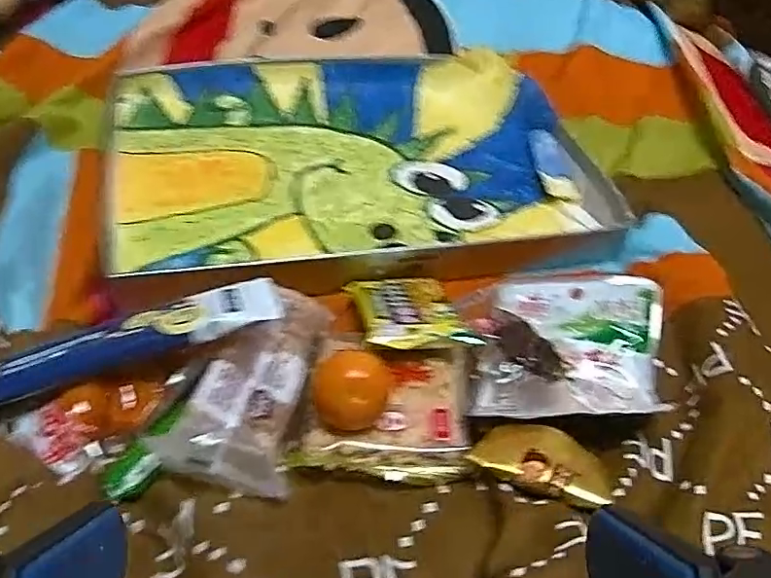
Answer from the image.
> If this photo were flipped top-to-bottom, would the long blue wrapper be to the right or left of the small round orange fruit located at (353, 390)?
Left.
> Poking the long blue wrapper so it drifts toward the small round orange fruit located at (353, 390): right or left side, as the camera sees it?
Left.
